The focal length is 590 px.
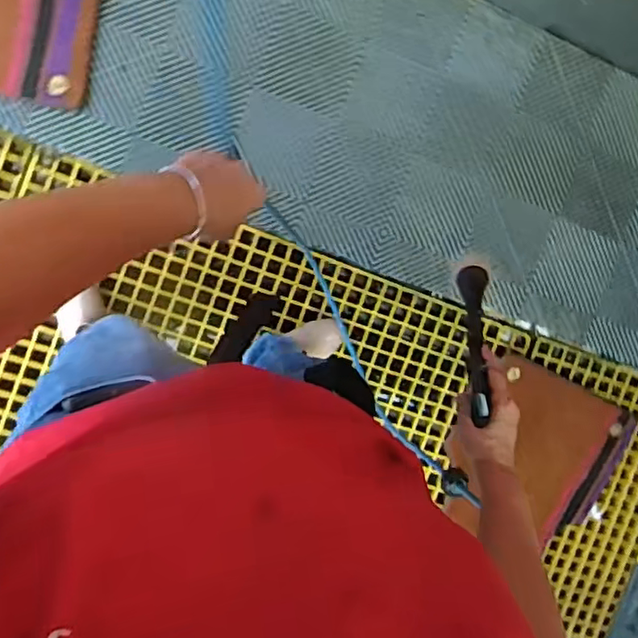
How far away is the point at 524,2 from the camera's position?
4.417ft

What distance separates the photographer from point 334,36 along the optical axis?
4.245 feet

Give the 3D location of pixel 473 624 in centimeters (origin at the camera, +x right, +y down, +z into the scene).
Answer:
(7.6, 14.9, 29.3)

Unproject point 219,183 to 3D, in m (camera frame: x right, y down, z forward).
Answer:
(-0.088, -0.123, 0.533)

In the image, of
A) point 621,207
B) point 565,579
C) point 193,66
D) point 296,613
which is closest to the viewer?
point 296,613

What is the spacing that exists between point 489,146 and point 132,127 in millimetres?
829

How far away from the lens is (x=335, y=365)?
584 mm

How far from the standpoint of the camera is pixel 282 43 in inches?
50.62

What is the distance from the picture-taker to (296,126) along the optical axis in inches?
52.41

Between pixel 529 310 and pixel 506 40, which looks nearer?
pixel 506 40

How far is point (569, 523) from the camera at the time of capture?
5.305 ft

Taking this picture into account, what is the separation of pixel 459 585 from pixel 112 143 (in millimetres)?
1235

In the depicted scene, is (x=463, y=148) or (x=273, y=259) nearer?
(x=273, y=259)

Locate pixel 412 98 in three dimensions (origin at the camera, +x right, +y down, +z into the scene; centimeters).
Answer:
(22.2, -52.3, 134.4)

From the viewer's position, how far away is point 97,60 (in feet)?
4.160

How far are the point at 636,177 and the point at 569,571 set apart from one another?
1.100m

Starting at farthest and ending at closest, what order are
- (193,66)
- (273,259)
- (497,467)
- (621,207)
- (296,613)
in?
1. (621,207)
2. (193,66)
3. (497,467)
4. (273,259)
5. (296,613)

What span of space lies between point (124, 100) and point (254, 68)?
0.286 meters

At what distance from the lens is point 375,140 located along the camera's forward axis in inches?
53.47

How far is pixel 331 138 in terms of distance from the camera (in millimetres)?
1349

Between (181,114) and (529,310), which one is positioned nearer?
(181,114)

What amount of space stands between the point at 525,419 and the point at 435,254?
560 mm

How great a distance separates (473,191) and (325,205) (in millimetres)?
373
